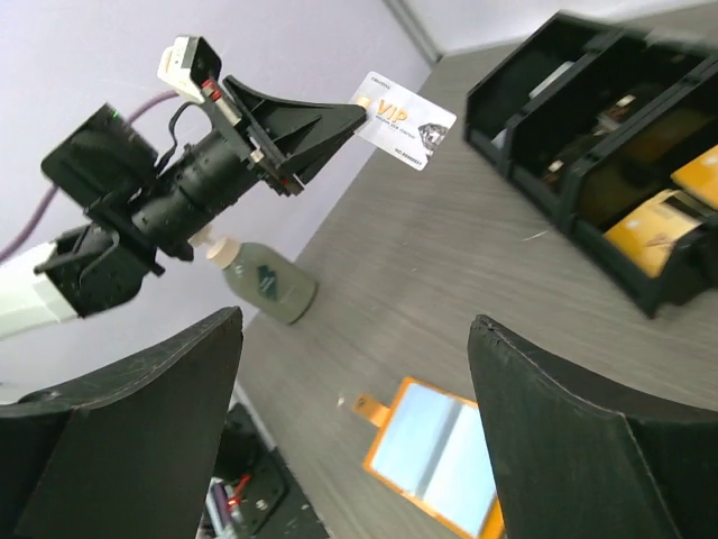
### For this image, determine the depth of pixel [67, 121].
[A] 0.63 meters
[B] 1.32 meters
A

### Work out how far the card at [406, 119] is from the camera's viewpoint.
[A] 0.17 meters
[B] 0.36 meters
B

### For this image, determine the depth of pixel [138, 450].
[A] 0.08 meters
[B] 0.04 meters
A

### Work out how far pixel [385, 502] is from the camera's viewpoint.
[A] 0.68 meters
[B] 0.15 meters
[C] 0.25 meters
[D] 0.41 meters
D

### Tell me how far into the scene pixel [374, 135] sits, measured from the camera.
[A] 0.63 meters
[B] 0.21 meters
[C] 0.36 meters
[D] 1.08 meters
C

